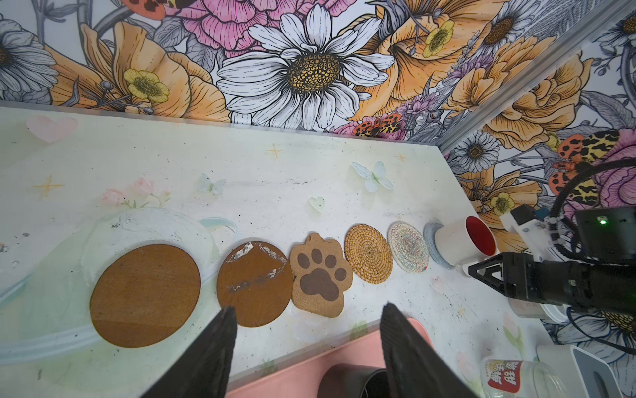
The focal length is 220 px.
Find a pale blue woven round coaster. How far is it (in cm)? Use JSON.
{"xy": [434, 226], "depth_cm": 54.6}
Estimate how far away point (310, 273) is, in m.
0.36
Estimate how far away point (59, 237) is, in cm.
27.1
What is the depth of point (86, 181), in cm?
31.2
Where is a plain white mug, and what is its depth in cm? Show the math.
Position in the image: (464, 239)
Edges: (438, 252), (491, 232)
Size in pixels = √((491 - 438)² + (252 - 232)²) = 57 px
Physical size ≈ 11.5 cm
Distance = focal length × physical size / size in pixels = 220 × 11.5 / 57 = 44.4 cm
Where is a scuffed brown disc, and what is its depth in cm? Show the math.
Position in the image: (144, 297)
Edges: (115, 261), (175, 331)
Size in pixels = √((175 - 115)² + (331 - 261)²) = 92 px
Physical size ≈ 10.8 cm
Distance = focal length × physical size / size in pixels = 220 × 10.8 / 92 = 25.8 cm
